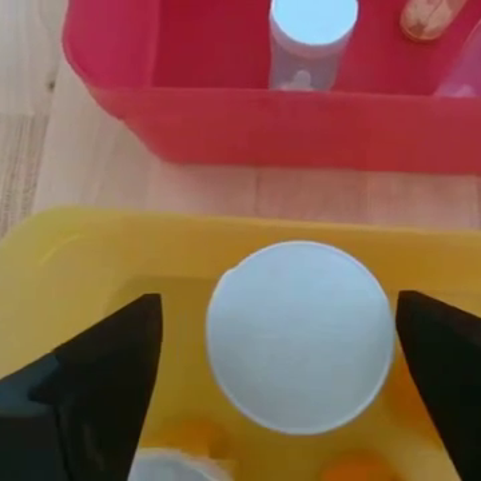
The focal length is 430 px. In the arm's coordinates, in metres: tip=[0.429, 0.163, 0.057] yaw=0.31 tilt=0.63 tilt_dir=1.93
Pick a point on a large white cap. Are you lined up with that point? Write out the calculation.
Large white cap: pixel (301, 336)
Going straight down, the gripper lands at: (285, 312)
Gap right in the picture: about 0.003 m
Gap up in the picture: about -0.006 m
Picture right, in the arm's axes = (cos(yaw), sin(yaw)) = (cos(0.31), sin(0.31)) = (0.952, 0.305)
Picture up, in the arm's axes = (-sin(yaw), cos(yaw)) = (-0.305, 0.952)
Move = gap right * picture right + gap up * picture up = 0.003 * (0.952, 0.305) + (-0.006) * (-0.305, 0.952) = (0.005, -0.005) m
New position = tip + move = (0.429, 0.163) + (0.005, -0.005) = (0.434, 0.158) m
Length of the move = sqrt(0.005^2 + (-0.005)^2) = 0.007 m
Lined up (within 0.02 m)? 0.007 < 0.02, so yes
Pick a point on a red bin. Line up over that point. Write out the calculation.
Red bin: pixel (353, 114)
Going straight down, the gripper lands at: (285, 312)
Gap right in the picture: about 0.022 m
Gap up in the picture: about 0.058 m
Picture right, in the arm's axes = (cos(yaw), sin(yaw)) = (cos(0.31), sin(0.31)) = (0.952, 0.305)
Picture up, in the arm's axes = (-sin(yaw), cos(yaw)) = (-0.305, 0.952)
Move = gap right * picture right + gap up * picture up = 0.022 * (0.952, 0.305) + 0.058 * (-0.305, 0.952) = (0.003, 0.062) m
New position = tip + move = (0.429, 0.163) + (0.003, 0.062) = (0.432, 0.225) m
Length of the move = sqrt(0.003^2 + 0.062^2) = 0.062 m
Lined up already (within 0.02 m)? 0.062 >= 0.02, so no
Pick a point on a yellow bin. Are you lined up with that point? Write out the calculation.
Yellow bin: pixel (87, 254)
Going straight down, the gripper lands at: (285, 312)
Gap right in the picture: about -0.060 m
Gap up in the picture: about 0.019 m
Picture right, in the arm's axes = (cos(yaw), sin(yaw)) = (cos(0.31), sin(0.31)) = (0.952, 0.305)
Picture up, in the arm's axes = (-sin(yaw), cos(yaw)) = (-0.305, 0.952)
Move = gap right * picture right + gap up * picture up = -0.060 * (0.952, 0.305) + 0.019 * (-0.305, 0.952) = (-0.063, 0.000) m
New position = tip + move = (0.429, 0.163) + (-0.063, 0.000) = (0.366, 0.163) m
Length of the move = sqrt((-0.063)^2 + 0.000^2) = 0.063 m
Lined up (within 0.02 m)? 0.063 >= 0.02, so no
